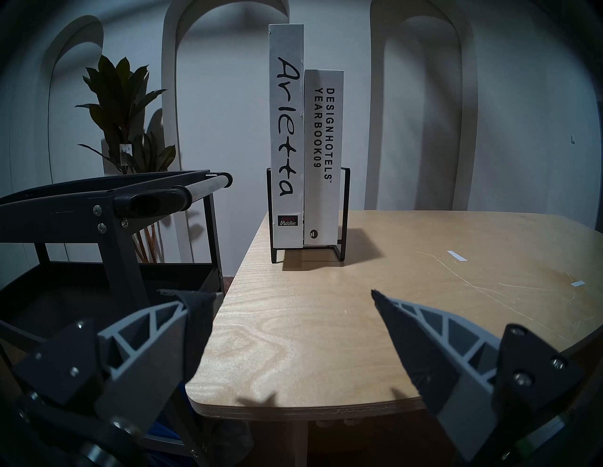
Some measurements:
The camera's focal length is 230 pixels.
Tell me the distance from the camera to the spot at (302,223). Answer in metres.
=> Close to 0.29m.
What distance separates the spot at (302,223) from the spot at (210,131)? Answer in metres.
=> Close to 1.54m.
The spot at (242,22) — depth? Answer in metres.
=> The spot at (242,22) sits about 1.31m away.
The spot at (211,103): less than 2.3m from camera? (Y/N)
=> Y.
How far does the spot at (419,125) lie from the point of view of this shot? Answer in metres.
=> I'd say 1.54m.
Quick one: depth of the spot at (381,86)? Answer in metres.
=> It's about 1.46m away.
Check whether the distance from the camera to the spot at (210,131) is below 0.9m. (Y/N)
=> N.
